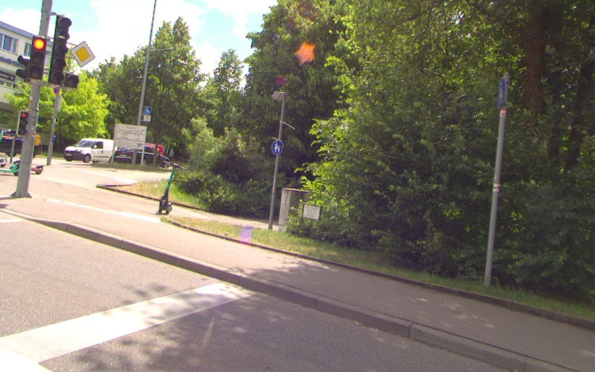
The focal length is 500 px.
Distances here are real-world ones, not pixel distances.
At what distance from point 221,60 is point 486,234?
29909 mm

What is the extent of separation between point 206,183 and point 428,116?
40.9ft

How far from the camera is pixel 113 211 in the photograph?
10.5 metres

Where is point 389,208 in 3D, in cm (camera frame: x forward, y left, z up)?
(864, -154, -36)

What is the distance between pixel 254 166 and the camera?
20893mm

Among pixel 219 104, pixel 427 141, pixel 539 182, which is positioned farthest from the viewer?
pixel 219 104

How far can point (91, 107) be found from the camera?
43.4 m

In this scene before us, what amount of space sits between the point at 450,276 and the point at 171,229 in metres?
4.92

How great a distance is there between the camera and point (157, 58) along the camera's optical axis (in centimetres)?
2612

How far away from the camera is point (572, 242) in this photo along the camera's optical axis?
8.13m

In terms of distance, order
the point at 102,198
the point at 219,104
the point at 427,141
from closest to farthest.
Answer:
the point at 427,141
the point at 102,198
the point at 219,104

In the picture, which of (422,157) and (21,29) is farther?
(21,29)

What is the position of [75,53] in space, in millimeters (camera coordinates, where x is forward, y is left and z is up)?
(9984, 4691, 2682)

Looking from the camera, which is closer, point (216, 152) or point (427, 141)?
point (427, 141)

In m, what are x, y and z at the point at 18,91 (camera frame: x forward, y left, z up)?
(43.34, 25.74, 8.35)

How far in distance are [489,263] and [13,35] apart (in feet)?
153

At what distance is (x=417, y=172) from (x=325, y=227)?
4.46 m

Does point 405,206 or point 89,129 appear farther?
point 89,129

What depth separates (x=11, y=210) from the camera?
27.2ft

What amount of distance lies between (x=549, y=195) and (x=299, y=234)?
656cm

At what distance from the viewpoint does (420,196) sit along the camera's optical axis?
808cm

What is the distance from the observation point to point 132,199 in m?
15.3

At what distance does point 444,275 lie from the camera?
28.5ft
